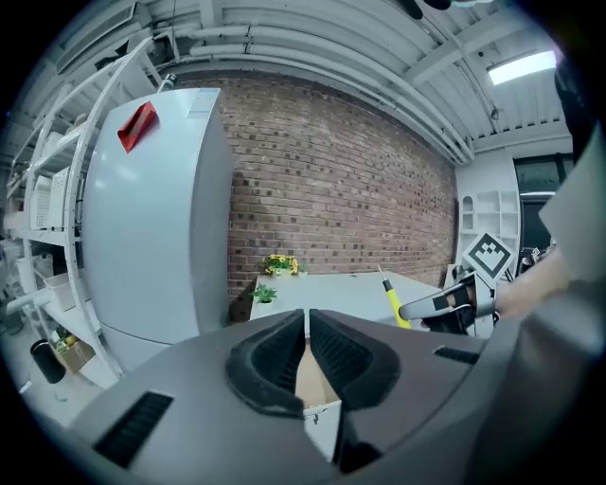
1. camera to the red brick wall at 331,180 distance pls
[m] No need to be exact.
I'd say 1.03 m.
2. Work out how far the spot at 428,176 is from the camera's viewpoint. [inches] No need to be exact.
I'd estimate 55 in.
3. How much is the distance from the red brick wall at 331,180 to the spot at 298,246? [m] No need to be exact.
~0.56 m
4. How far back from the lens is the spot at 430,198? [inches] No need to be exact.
The spot at 430,198 sits about 56 in away.
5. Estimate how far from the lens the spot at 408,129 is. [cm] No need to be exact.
125 cm, roughly.
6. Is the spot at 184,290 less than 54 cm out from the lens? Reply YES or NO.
YES
